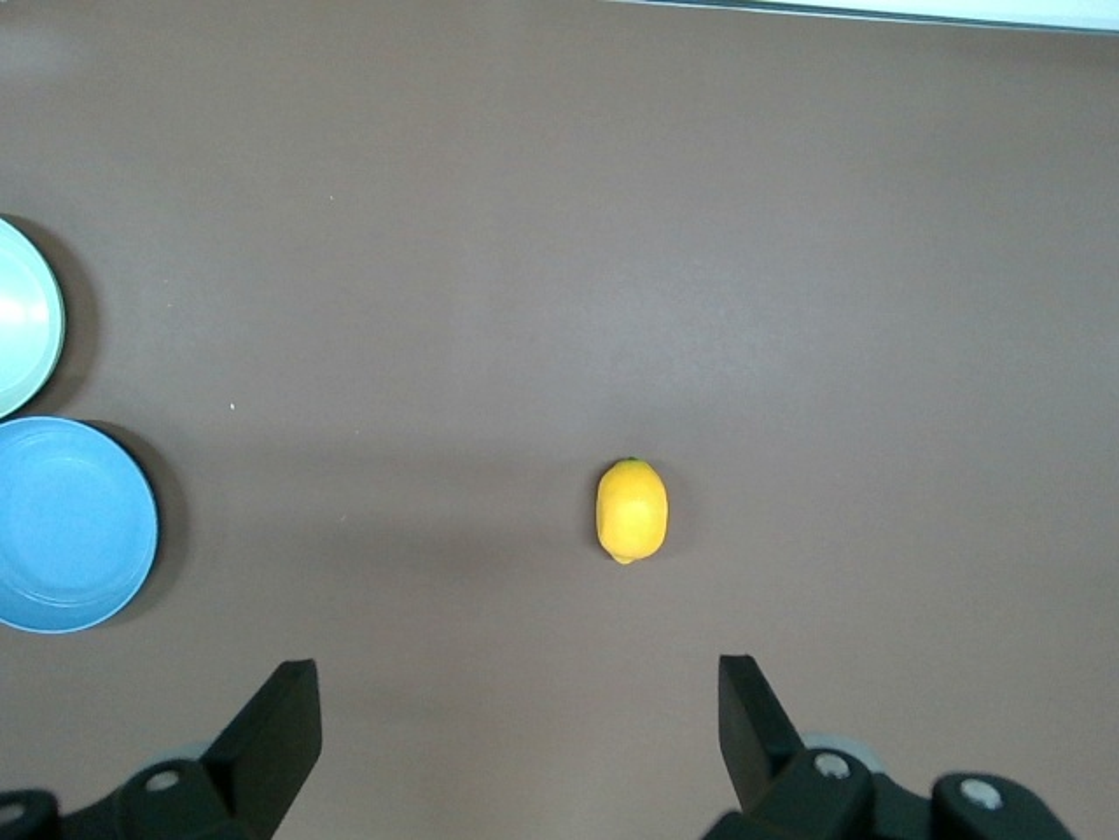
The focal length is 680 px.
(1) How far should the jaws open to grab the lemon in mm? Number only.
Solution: 59
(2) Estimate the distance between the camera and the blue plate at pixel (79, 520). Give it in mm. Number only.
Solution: 625
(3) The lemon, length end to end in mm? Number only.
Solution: 86
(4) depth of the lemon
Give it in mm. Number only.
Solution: 565
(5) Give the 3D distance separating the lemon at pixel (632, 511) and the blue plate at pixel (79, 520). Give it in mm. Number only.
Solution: 513
